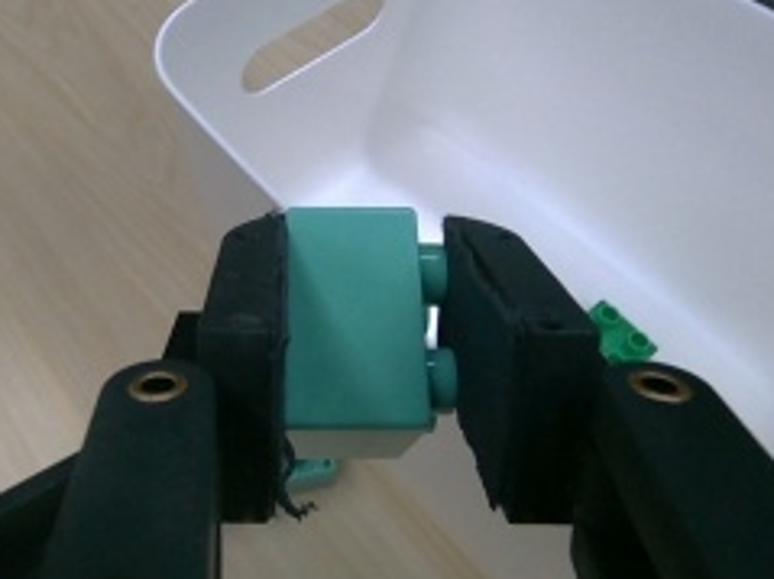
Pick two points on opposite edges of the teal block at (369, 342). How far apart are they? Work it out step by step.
Real size: about 3.5 cm
Edge pixels: (369, 208), (369, 457)
Apparent size = 457 - 208 = 249 px
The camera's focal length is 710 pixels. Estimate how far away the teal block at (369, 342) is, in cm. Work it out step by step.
Depth = focal length * real size / apparent size = 710 * 3.5 / 249 = 10.0 cm
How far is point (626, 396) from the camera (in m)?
0.067
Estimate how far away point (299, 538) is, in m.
0.285
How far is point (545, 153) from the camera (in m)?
0.362
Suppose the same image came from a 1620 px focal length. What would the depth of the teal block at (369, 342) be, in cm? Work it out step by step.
Depth = focal length * real size / apparent size = 1620 * 3.5 / 249 = 22.8 cm
